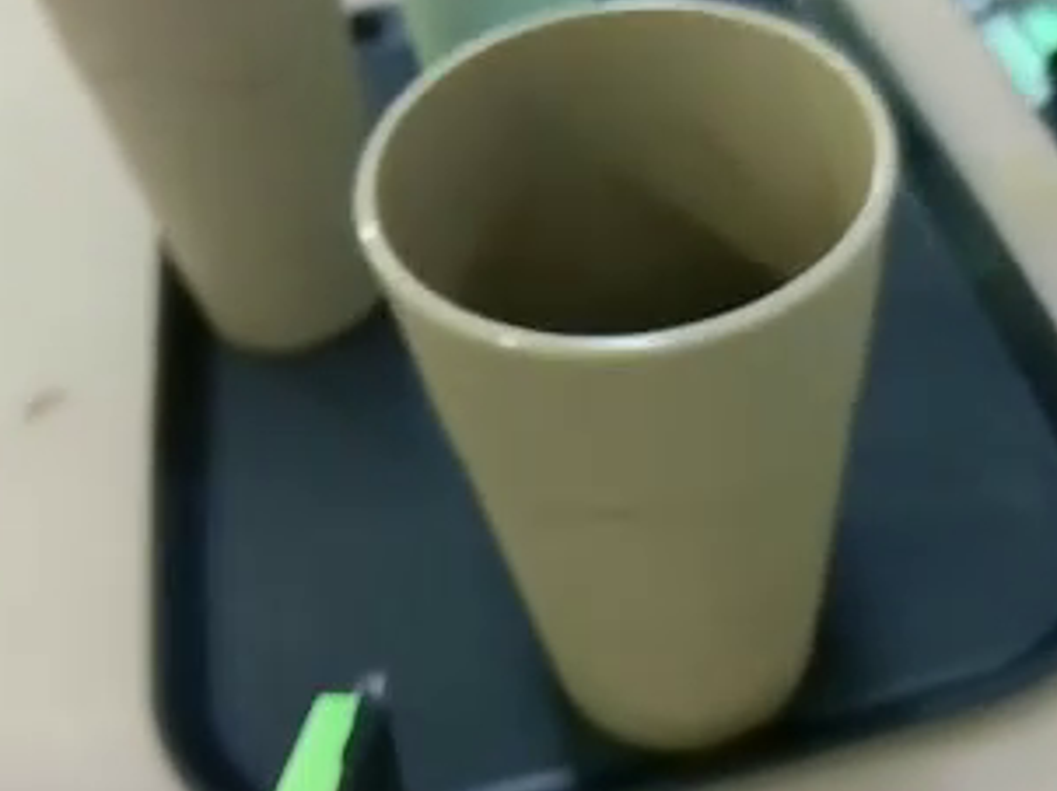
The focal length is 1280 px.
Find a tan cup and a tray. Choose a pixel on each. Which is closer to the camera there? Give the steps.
Tan cup: at (621, 211), depth ~ 25.7 cm
Tray: at (323, 558), depth ~ 33.9 cm
Compare the depths: 25.7 < 33.9
Closer to the camera: tan cup
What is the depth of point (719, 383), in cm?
18.4
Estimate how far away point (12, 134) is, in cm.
49.1
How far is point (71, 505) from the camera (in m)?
0.360
